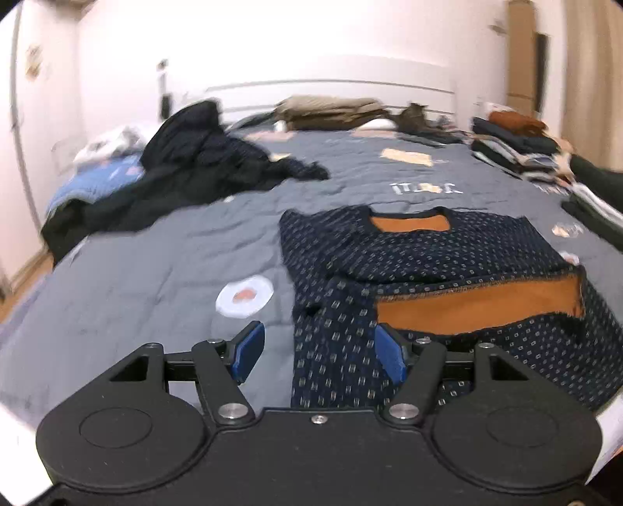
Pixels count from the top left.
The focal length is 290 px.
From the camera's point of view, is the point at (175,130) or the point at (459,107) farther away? As for the point at (459,107) and the point at (175,130), the farther away is the point at (459,107).
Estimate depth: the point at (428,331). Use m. From the viewpoint of this photo, the point at (428,331) is 0.27m away.
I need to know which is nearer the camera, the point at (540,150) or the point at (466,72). Between the point at (466,72) and the point at (540,150), the nearer to the camera turns out to be the point at (540,150).
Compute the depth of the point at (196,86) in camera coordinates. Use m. Seen from the camera, the point at (196,86) lies at a depth of 1.59m.
